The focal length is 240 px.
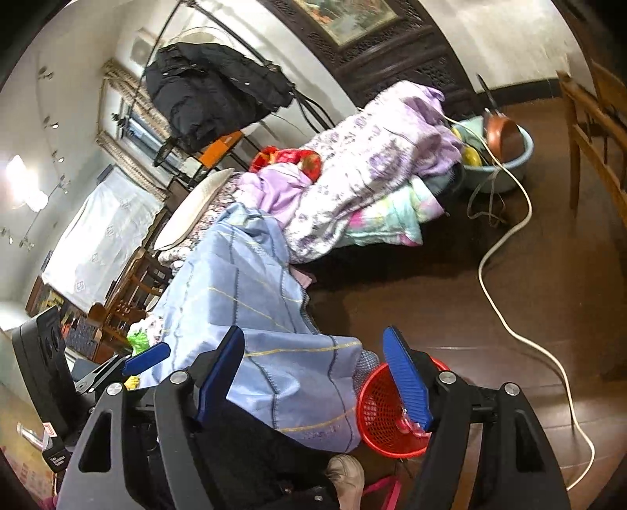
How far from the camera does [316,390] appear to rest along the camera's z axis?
0.36 m

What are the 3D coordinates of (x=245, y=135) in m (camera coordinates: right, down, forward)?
(-0.539, -1.027, 1.630)

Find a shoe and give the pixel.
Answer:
(347,479)

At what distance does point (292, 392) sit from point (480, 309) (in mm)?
517

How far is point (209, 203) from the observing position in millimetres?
1391

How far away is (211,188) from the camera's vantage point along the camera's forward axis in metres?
1.42

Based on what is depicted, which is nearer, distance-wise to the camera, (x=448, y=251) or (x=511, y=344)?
(x=511, y=344)

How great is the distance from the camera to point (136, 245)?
106.91 inches

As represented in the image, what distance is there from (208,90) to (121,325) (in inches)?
63.40

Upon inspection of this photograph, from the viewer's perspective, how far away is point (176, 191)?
8.652ft

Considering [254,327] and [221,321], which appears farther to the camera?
[254,327]

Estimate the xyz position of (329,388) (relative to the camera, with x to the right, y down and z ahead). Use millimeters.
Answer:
(25, 215, 393)

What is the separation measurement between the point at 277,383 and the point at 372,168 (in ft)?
1.49

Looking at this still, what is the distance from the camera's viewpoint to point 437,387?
7.6 centimetres

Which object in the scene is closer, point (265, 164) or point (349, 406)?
point (349, 406)

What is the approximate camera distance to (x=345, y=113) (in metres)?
1.29

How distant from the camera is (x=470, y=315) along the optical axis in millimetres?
535

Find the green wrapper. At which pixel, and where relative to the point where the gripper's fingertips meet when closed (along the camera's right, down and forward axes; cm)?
(139, 339), offset (-40.8, 13.1, 30.5)

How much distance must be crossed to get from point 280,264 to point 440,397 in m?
0.67
